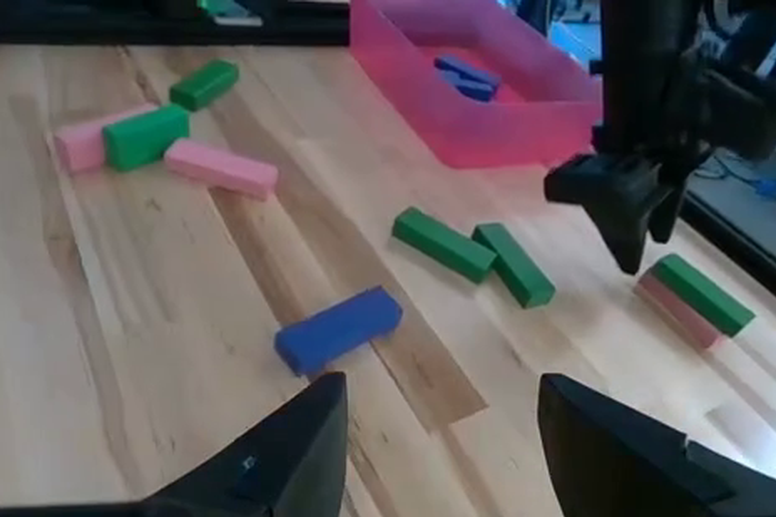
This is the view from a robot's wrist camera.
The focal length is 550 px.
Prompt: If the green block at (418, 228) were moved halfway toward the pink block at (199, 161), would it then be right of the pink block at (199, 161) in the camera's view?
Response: yes

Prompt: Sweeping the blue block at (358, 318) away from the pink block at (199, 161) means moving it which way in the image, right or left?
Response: right

